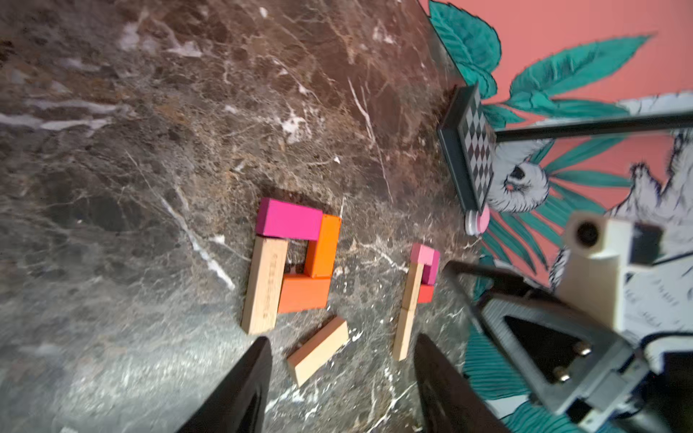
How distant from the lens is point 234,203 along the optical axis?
19.4 cm

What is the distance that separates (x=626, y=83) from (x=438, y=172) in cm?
46.3

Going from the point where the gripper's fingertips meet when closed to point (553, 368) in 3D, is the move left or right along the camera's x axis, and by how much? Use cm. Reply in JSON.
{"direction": "right", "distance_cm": 15.0}

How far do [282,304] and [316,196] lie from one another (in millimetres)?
104

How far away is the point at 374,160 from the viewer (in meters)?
0.321

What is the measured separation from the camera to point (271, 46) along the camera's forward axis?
0.204 m

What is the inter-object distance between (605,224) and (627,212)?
0.671 m

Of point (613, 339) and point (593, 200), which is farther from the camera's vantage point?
point (593, 200)

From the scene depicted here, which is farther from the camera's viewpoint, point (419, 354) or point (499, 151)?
point (499, 151)

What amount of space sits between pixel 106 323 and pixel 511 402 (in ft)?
3.180

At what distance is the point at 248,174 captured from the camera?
20.0 centimetres

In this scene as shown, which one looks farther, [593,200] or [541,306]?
[593,200]

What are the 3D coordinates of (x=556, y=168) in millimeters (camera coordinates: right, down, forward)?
(636, -115, 712)

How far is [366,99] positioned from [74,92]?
25.0 cm

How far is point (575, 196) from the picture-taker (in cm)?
67.5

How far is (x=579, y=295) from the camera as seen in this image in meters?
0.207

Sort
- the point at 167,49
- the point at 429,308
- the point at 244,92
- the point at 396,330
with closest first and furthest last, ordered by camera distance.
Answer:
the point at 167,49 → the point at 244,92 → the point at 396,330 → the point at 429,308

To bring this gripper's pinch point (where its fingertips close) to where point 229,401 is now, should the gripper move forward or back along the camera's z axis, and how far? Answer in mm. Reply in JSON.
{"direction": "back", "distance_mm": 31}

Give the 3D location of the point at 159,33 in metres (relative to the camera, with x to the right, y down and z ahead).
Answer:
(-0.113, -0.103, 0.151)

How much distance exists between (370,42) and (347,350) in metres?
0.361

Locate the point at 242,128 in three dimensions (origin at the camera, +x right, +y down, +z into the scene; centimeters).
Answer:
(-7.8, -6.1, 19.3)

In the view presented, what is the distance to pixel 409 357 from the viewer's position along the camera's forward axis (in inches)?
17.78

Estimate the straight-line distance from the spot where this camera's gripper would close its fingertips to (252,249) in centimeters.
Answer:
13.7

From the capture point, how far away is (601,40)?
43.1cm

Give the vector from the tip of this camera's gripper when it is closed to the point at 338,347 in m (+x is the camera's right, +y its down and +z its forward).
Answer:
(-0.003, 0.098, 0.185)

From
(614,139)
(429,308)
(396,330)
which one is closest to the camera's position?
(396,330)

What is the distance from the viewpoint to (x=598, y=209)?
2.105 feet
